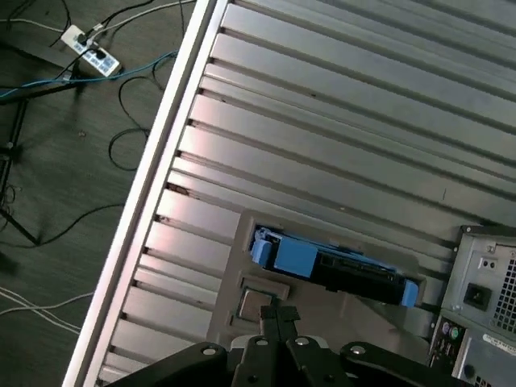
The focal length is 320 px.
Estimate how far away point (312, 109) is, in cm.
38.9
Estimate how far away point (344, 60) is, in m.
0.392
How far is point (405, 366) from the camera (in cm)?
10.1
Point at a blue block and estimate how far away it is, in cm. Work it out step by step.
Position in the image: (296, 255)
Endpoints: (277, 251), (314, 262)
Apparent size = √((314 − 277)² + (262 − 251)²) = 39 px
True size ≈ 2.6 cm
Depth = focal length × true size ÷ apparent size = 320 × 2.6 ÷ 39 = 21.3 cm
